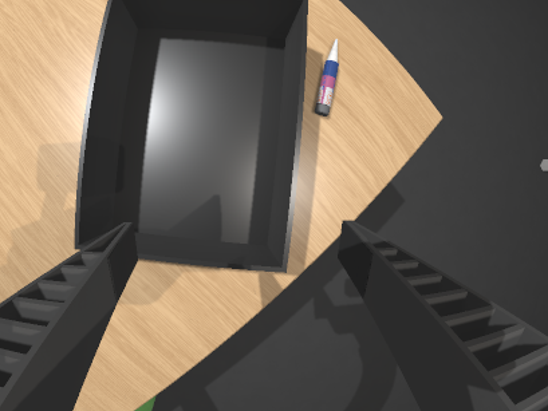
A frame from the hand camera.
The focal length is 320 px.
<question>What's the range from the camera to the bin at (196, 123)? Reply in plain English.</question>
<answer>Somewhere near 30.4 centimetres.</answer>
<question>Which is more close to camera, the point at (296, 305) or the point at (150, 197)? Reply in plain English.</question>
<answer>Closer: the point at (150, 197)</answer>
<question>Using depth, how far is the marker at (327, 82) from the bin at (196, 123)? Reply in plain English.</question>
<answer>The distance is about 14.0 centimetres.</answer>
